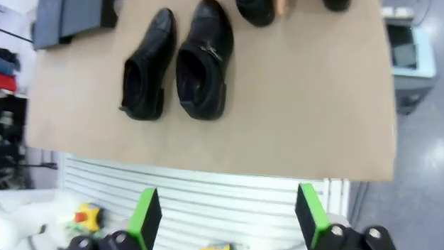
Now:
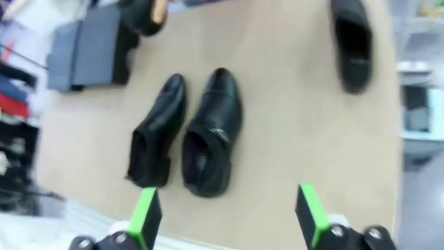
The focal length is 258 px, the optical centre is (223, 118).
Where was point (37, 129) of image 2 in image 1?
[25, 100]
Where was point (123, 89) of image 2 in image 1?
[112, 34]
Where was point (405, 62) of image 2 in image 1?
[387, 8]
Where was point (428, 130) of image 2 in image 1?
[415, 66]
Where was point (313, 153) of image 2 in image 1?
[303, 66]
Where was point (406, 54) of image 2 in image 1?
[386, 0]
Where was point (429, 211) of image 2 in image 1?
[420, 153]
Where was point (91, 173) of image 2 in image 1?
[84, 120]
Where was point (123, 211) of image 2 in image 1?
[119, 151]
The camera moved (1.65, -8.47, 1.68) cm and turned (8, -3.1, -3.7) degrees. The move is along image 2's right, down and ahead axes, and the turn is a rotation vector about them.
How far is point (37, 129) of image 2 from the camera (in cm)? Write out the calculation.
In image 1: (25, 100)
Lens distortion: too large to triangulate
Depth by eye ~ 162.3 cm
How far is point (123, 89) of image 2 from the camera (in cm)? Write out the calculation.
In image 1: (112, 34)
Lens distortion: too large to triangulate
Depth by eye ~ 71.0 cm
